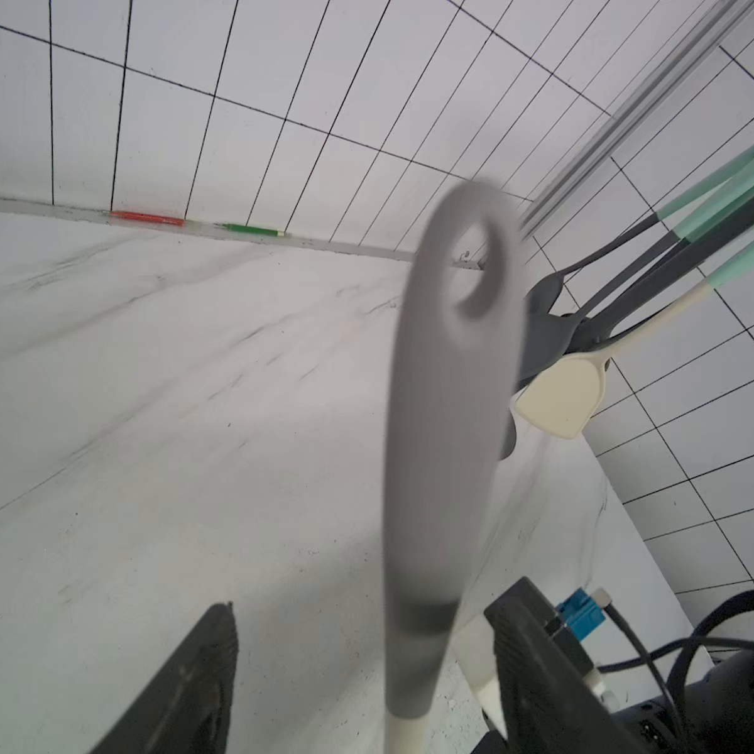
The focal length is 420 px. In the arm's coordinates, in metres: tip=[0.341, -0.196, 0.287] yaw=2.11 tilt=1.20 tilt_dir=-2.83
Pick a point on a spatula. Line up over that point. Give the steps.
Spatula: pixel (559, 401)
Spot straight below the gripper: (154, 695)
Gap right in the picture ≈ 0.339 m
Gap up in the picture ≈ 0.261 m
Picture right, in the arm's axes = (cos(yaw), sin(yaw)) = (cos(2.11), sin(2.11)) = (-0.513, 0.858)
Picture up, in the arm's axes = (-sin(yaw), cos(yaw)) = (-0.858, -0.513)
Move = gap right × picture right + gap up × picture up = 0.339 × (-0.513, 0.858) + 0.261 × (-0.858, -0.513) = (-0.398, 0.157) m
Goal = tip + move = (0.341, -0.196) + (-0.398, 0.157) = (-0.057, -0.039) m
Length of the move = √((-0.398)² + 0.157²) = 0.428 m
Lined up before the move (within 0.02 m)? 0.428 ≥ 0.02, so no
